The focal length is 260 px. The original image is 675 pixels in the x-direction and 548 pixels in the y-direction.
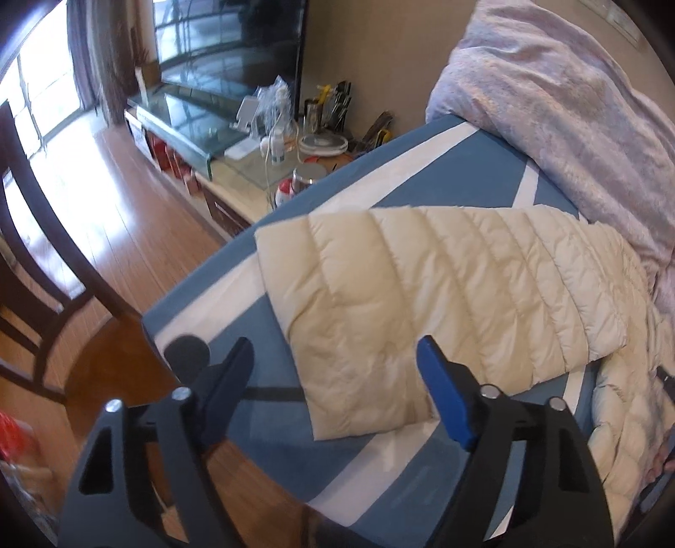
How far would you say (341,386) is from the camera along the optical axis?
0.119 metres

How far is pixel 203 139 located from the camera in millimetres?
704

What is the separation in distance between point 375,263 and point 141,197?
1606 millimetres

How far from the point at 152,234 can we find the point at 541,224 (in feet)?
4.637

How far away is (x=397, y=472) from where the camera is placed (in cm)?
10.9

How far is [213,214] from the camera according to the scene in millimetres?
910

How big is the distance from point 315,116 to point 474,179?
22.76 inches

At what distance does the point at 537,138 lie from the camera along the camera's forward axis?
28.4cm

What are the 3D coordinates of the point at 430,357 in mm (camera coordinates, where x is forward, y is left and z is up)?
(98, -39, -34)

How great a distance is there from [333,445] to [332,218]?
0.451 feet

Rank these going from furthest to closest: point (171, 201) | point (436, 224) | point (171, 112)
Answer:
point (171, 201)
point (171, 112)
point (436, 224)

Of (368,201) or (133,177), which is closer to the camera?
(368,201)

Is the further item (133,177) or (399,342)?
(133,177)

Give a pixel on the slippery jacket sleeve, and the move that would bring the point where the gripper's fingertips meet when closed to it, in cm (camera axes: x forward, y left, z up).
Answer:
(421, 303), offset (1.3, -4.9, 1.8)

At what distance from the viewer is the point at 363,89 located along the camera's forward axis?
0.607 metres

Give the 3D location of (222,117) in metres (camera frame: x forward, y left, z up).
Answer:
(0.781, 0.427, 0.592)

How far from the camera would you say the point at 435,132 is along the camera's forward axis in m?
0.301

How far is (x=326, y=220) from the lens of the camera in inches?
6.53
